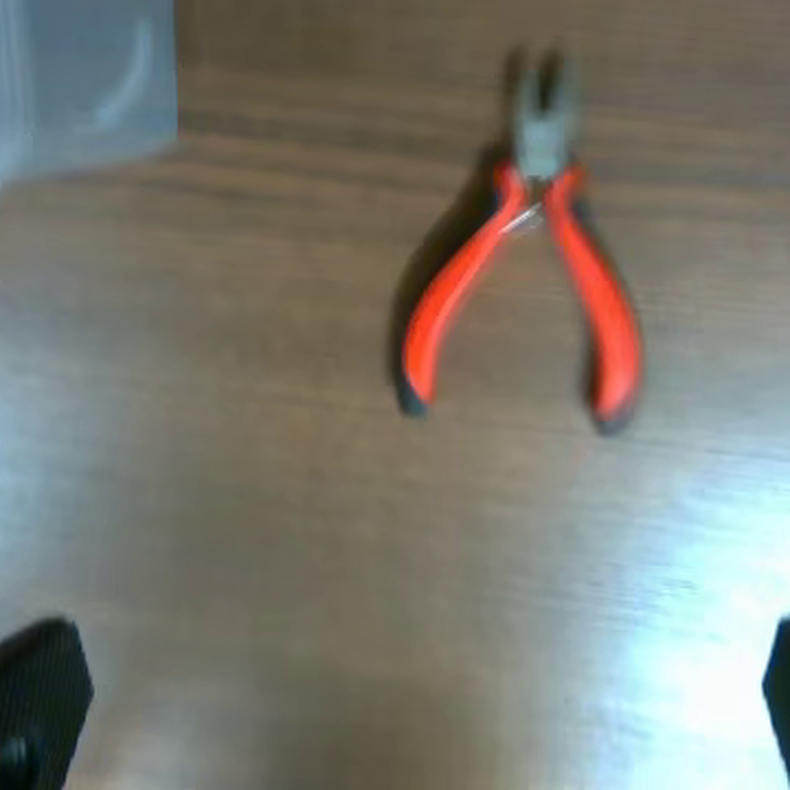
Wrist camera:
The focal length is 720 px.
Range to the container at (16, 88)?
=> From where the picture was taken, the container at (16, 88) is about 13.4 cm away.
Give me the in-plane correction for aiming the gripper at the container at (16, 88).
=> To point right at the container at (16, 88), I need to shift 7.6 cm to the left and 6.8 cm up.
